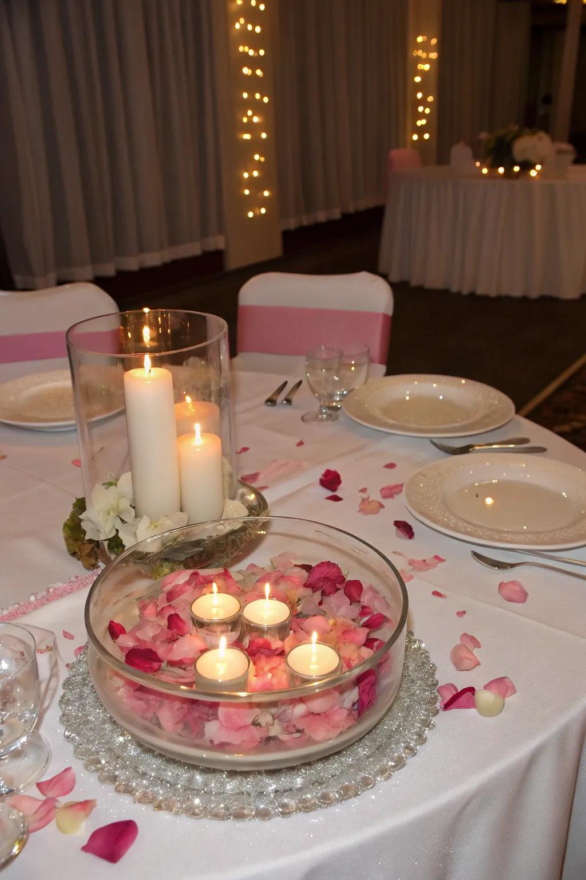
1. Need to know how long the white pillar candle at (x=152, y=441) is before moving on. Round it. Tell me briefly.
Looks like 0.2 meters.
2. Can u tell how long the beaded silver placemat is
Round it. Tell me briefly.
About 0.3 meters.
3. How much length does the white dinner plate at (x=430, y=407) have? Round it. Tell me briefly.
About 0.3 meters.
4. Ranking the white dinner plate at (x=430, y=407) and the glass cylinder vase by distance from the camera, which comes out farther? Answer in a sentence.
The white dinner plate is farther.
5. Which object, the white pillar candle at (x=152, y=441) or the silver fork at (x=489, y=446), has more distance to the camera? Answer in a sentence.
The farther one is the silver fork.
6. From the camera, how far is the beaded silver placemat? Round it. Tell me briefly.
About 1.1 meters.
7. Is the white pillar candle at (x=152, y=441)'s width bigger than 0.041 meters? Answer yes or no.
Yes
